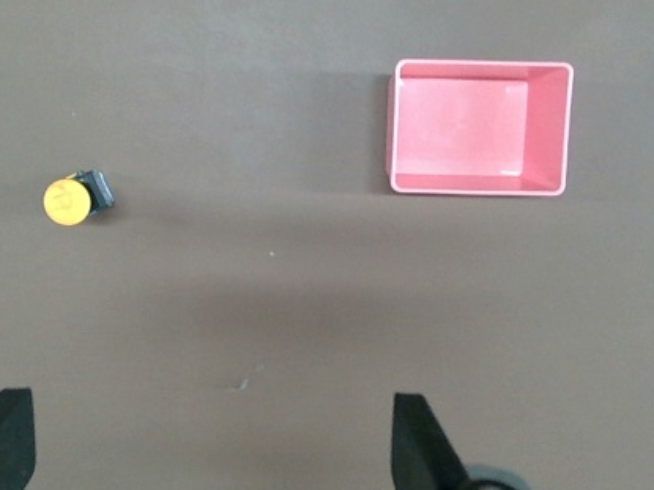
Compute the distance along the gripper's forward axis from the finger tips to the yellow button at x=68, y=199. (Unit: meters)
About 0.344 meters.
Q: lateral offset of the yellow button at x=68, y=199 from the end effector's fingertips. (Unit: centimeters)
Left: 14.3 centimeters.
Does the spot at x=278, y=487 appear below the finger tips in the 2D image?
Yes.
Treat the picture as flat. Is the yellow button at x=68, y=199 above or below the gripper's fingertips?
Above.
